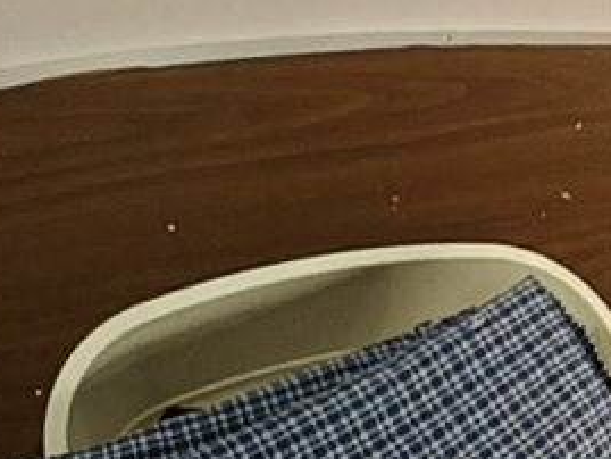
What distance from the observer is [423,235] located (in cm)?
47.0

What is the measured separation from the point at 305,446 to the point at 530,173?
0.367 metres

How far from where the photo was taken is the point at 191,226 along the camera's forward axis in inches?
17.03

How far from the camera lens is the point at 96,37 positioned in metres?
0.509

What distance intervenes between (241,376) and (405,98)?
26.8 centimetres

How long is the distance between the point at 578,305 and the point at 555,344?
0.397 feet

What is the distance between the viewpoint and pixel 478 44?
0.615m

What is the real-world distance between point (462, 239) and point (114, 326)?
0.833 feet

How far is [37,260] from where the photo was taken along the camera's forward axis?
395 millimetres

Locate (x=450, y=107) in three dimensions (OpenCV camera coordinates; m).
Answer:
(0.106, -0.091, 0.553)

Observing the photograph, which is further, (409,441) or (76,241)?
(76,241)

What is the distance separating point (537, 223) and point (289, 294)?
0.235m

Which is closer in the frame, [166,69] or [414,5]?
[166,69]

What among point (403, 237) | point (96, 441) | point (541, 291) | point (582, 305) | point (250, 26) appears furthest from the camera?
point (250, 26)

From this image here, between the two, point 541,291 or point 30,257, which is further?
point 30,257

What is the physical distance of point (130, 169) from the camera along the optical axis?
0.448 meters

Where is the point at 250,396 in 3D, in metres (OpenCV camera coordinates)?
(-0.018, 0.053, 0.240)

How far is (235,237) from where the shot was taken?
434 millimetres

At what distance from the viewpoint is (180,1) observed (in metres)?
0.515

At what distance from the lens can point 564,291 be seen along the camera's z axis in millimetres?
365

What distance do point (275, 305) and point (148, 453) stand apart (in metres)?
0.125

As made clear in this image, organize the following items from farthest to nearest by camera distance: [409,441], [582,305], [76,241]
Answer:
1. [76,241]
2. [582,305]
3. [409,441]

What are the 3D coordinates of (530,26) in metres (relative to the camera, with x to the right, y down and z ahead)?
(0.205, -0.192, 0.673)
